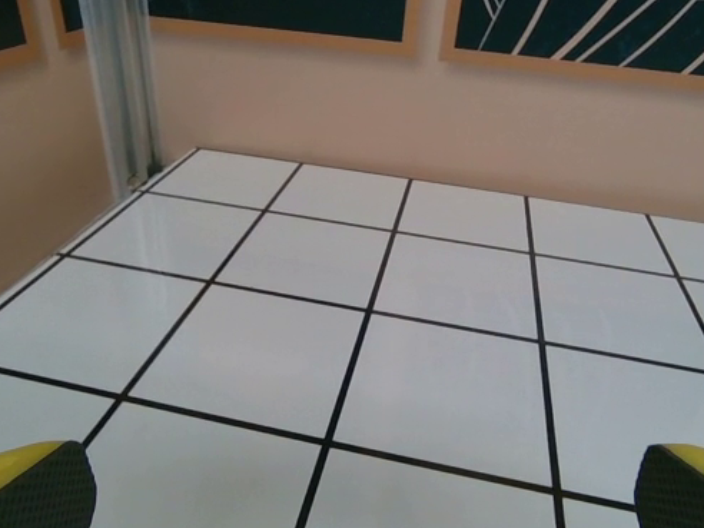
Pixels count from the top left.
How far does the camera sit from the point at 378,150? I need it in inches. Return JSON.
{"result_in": 19.8}
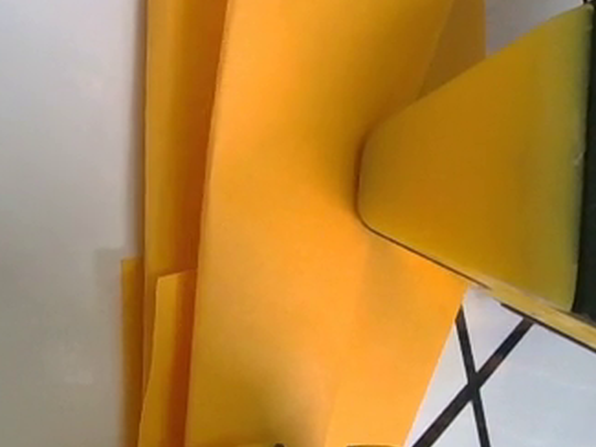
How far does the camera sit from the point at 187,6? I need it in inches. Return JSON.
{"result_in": 3.7}
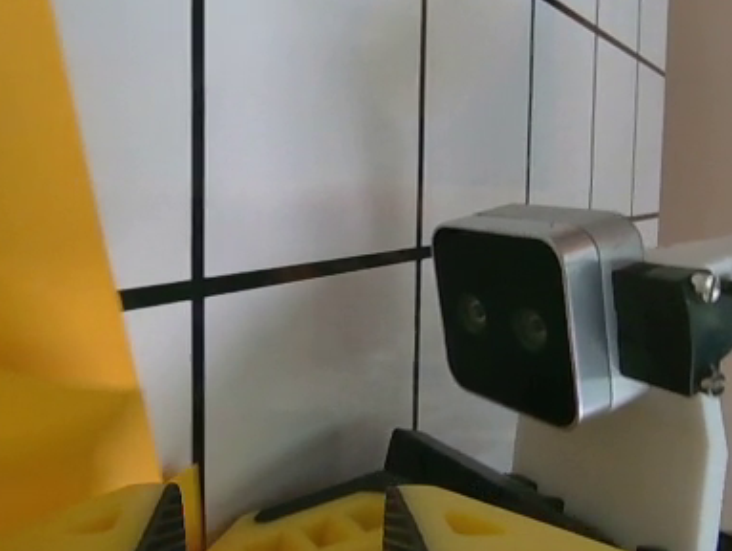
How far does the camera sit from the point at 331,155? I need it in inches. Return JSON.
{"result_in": 7.5}
